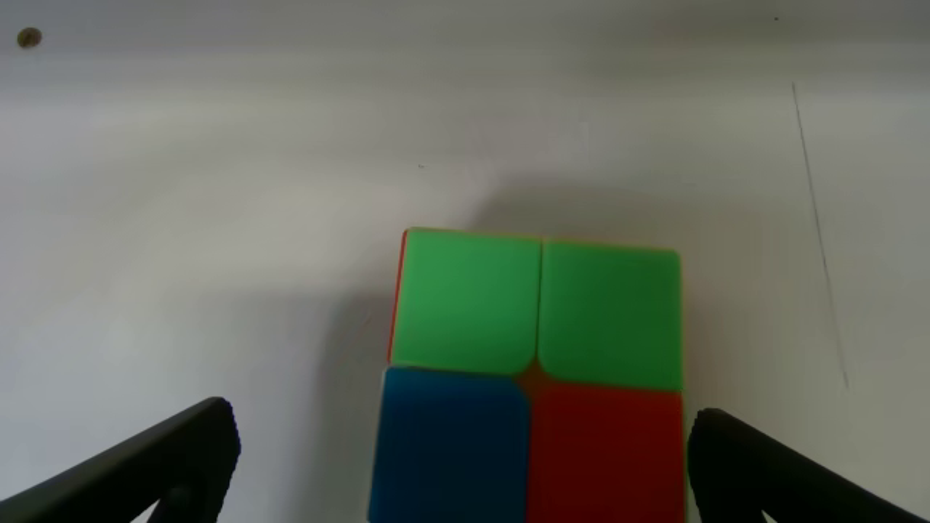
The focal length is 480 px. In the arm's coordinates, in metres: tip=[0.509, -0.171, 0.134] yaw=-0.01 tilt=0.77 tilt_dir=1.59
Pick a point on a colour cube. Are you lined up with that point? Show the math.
Colour cube: at (531, 381)
Going straight down, the gripper lands at: (464, 412)
Gap right in the picture ≈ 0.014 m
Gap up in the picture ≈ 0.007 m
Picture right, in the arm's axes = (cos(yaw), sin(yaw)) = (cos(-0.01), sin(-0.01)) = (1.000, -0.010)
Picture up, in the arm's axes = (-sin(yaw), cos(yaw)) = (0.010, 1.000)
Move = gap right × picture right + gap up × picture up = 0.014 × (1.000, -0.010) + 0.007 × (0.010, 1.000) = (0.014, 0.007) m
Goal = tip + move = (0.509, -0.171) + (0.014, 0.007) = (0.523, -0.164) m
Length of the move = √(0.014² + 0.007²) = 0.016 m
Lined up (within 0.02 m)? 0.016 < 0.02, so yes
